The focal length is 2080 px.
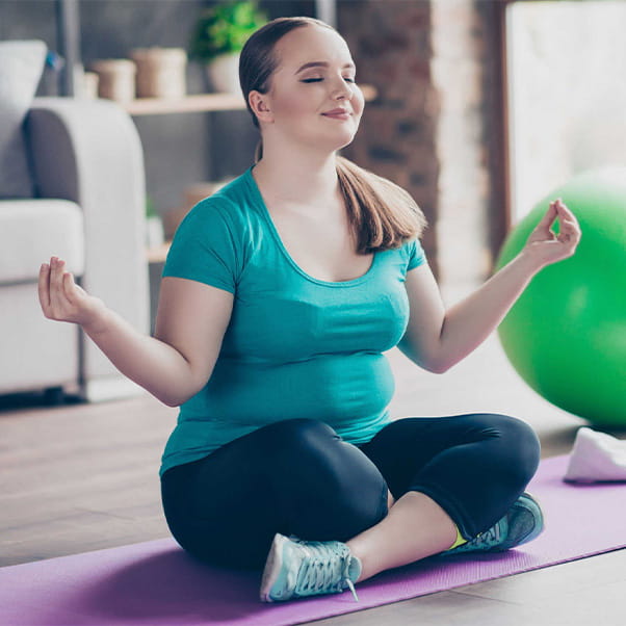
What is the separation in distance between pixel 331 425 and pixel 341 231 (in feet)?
0.93

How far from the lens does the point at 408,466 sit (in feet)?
9.47

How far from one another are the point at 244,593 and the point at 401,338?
65cm

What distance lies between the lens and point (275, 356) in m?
2.74

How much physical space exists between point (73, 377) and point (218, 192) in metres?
2.31

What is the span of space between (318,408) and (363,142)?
5.29m

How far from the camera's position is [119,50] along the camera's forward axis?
731 cm

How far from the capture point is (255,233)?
2755 millimetres

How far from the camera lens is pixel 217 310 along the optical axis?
2669mm

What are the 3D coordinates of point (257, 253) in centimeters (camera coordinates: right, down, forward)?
(-7, -8, 273)

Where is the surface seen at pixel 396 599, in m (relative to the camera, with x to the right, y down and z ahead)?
(0.10, 0.35, 2.53)

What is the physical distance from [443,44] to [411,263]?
15.3 ft

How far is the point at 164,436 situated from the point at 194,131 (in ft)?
11.1

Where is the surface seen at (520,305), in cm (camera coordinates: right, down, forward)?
(40, -2, 405)

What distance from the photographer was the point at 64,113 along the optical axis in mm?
5127

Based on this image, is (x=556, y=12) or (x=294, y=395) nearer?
(x=294, y=395)

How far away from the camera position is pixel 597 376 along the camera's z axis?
3.95 metres

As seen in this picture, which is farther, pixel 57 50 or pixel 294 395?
pixel 57 50

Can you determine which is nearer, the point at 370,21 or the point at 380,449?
the point at 380,449

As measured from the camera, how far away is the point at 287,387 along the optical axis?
2.75m

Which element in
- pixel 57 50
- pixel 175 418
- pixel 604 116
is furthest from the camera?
pixel 604 116

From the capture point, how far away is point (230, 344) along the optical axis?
2770 mm

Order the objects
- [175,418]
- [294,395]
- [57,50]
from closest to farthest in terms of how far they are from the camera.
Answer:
[294,395] < [175,418] < [57,50]
